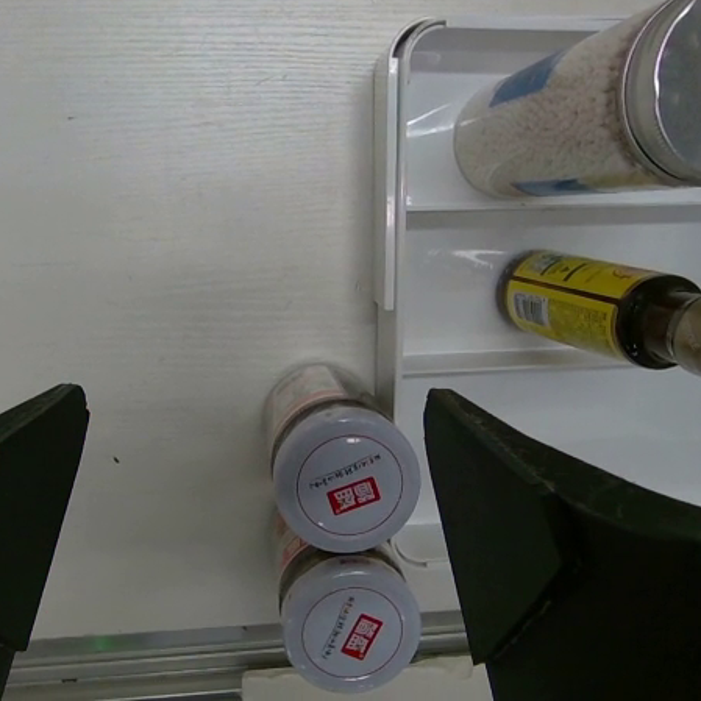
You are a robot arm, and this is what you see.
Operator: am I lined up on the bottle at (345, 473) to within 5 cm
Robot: No
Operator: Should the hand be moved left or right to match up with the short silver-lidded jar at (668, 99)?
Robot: The side of the gripper that the short silver-lidded jar at (668, 99) is on is the right.
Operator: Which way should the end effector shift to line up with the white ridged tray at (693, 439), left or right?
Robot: From the hand's current position, the white ridged tray at (693, 439) is to the right.
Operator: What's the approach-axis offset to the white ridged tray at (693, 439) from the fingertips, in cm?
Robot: The gripper's remaining advance to be level with the white ridged tray at (693, 439) is 9.8 cm.
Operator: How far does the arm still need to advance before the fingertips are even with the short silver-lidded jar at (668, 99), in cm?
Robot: Measured along the approach axis, the fingertips are short of the short silver-lidded jar at (668, 99) by 7.8 cm.
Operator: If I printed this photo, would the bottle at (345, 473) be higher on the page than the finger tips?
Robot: No.
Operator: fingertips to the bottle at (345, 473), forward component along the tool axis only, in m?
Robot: Ignoring sideways offset, the bottle at (345, 473) is ahead of the fingertips along the gripper's axis by 0.033 m.
